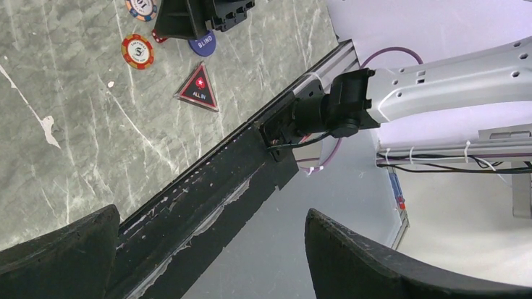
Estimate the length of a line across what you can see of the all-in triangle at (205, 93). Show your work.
True size ≈ 5.3 cm
Endpoints: (187, 78), (216, 102)
Size in the image = √((216 - 187)² + (102 - 78)²) = 38 px
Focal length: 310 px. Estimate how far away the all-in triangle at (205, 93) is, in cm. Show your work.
Depth = focal length × true size / size in the image = 310 × 5.3 / 38 = 43.2 cm
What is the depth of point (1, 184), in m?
0.277
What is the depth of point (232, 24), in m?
0.323
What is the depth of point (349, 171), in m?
0.690
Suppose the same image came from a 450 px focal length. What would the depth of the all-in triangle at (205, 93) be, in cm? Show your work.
Depth = focal length × true size / size in the image = 450 × 5.3 / 38 = 62.8 cm
